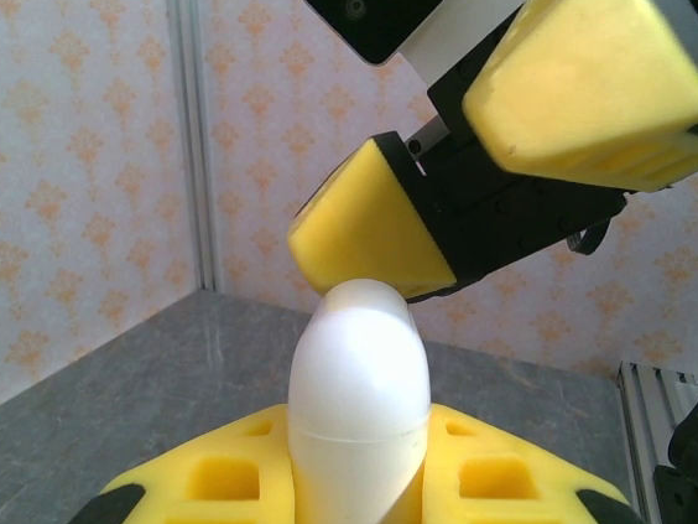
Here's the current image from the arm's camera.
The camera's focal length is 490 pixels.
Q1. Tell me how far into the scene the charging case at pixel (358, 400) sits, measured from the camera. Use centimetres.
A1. around 6.3 centimetres

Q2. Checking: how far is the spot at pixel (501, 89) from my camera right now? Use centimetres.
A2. around 8.0 centimetres

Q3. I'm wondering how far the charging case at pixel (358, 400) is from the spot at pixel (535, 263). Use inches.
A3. around 27.4 inches

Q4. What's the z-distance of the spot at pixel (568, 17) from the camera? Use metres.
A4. around 0.079 metres

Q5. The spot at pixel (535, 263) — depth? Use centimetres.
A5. around 70.6 centimetres

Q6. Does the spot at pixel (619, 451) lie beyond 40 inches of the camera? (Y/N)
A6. N

